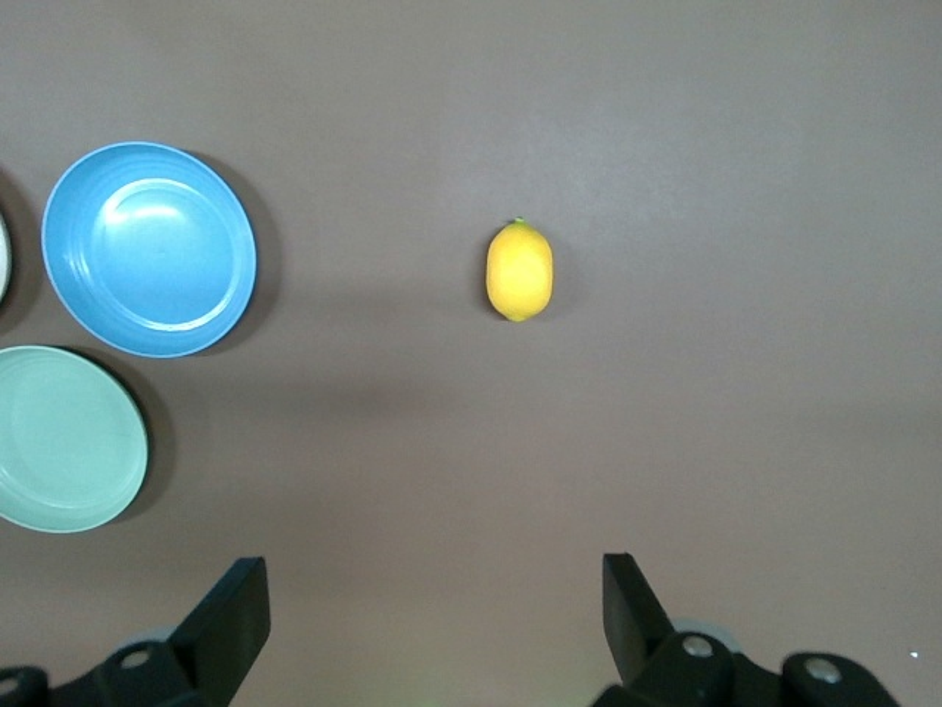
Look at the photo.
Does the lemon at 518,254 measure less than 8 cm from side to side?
Yes

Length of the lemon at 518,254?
9 cm

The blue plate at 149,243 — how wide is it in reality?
20 cm

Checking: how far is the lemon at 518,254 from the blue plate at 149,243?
36 cm

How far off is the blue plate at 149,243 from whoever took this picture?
54 cm

